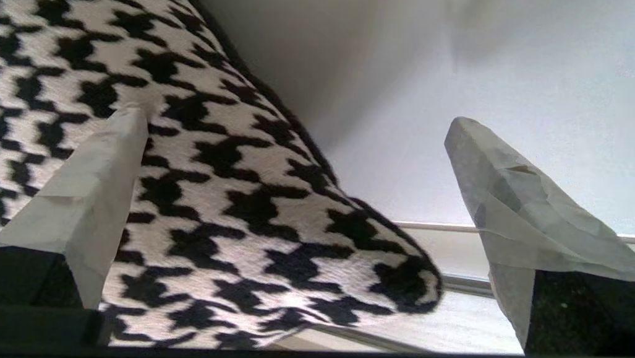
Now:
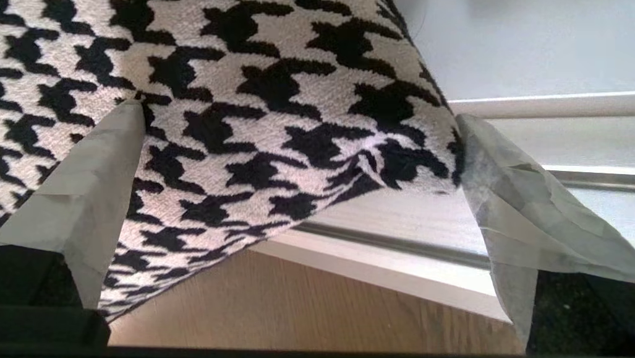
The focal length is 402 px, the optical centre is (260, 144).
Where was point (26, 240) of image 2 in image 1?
on the gripper
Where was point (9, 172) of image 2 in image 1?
hidden
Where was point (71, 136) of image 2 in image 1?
hidden
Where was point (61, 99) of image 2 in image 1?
moved
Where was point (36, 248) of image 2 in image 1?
on the gripper
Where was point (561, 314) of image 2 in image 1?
on the gripper
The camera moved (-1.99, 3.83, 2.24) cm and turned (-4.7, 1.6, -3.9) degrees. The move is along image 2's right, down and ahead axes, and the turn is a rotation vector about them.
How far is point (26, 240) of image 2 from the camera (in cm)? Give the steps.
In image 1: it moves with the camera, so can't triangulate
Depth ≈ 7.6 cm
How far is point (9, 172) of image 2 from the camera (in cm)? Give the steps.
In image 1: hidden, so can't triangulate
Depth ≈ 16.8 cm
